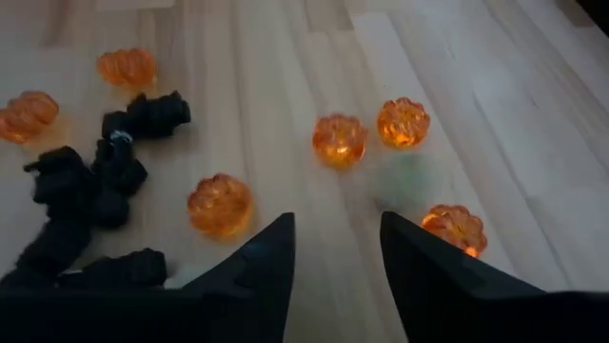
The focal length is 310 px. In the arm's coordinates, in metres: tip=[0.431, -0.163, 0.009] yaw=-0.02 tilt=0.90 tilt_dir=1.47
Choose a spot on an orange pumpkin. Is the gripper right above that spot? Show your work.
Orange pumpkin: at (126, 66)
Spot straight below the gripper: (333, 235)
Offset right in the picture ~ -0.092 m
Offset up in the picture ~ 0.070 m
Picture right, in the arm's axes = (cos(yaw), sin(yaw)) = (cos(-0.02), sin(-0.02)) = (1.000, -0.020)
Picture up, in the arm's axes = (-sin(yaw), cos(yaw)) = (0.020, 1.000)
Move = offset right * picture right + offset up * picture up = -0.092 * (1.000, -0.020) + 0.070 * (0.020, 1.000) = (-0.091, 0.072) m
Target = tip + move = (0.431, -0.163) + (-0.091, 0.072) = (0.340, -0.091) m
Length of the move = sqrt((-0.091)**2 + 0.072**2) = 0.116 m
Lined up (within 0.02 m)? 0.116 >= 0.02, so no
